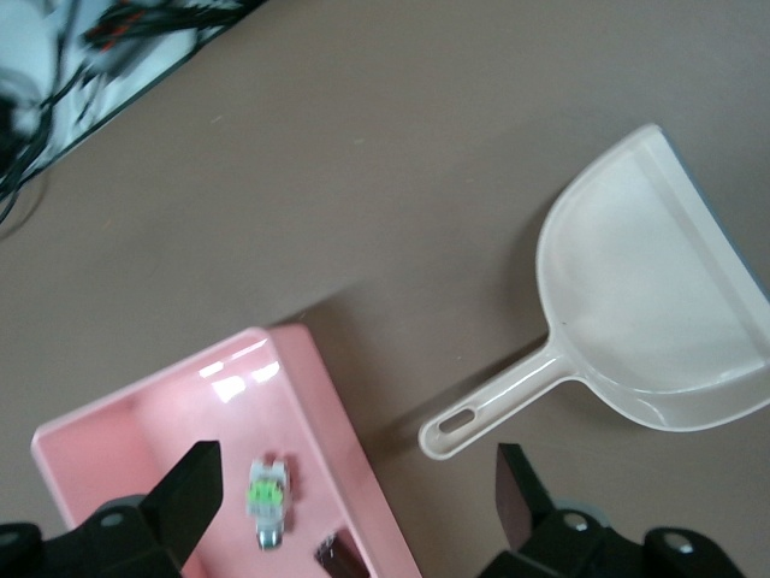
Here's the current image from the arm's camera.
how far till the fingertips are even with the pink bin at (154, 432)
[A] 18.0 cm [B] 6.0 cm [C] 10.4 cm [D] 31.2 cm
D

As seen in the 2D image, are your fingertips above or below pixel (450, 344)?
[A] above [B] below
B

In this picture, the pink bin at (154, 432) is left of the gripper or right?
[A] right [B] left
B

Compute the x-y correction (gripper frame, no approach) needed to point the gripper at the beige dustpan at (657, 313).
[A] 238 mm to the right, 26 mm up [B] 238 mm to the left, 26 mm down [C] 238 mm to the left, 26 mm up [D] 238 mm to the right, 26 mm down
A

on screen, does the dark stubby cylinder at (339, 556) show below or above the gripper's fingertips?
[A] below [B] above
A

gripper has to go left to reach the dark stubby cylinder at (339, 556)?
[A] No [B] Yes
B

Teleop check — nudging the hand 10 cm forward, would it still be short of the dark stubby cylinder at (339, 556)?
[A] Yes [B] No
A

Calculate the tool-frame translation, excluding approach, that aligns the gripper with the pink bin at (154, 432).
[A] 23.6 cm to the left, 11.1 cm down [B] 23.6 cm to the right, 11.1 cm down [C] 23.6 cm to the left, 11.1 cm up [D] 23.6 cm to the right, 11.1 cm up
A

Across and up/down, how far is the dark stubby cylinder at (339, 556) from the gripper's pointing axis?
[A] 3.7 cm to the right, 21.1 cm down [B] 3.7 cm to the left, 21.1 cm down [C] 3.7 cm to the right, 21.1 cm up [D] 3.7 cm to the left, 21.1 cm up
B

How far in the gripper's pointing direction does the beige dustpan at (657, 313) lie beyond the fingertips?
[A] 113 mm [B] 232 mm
B

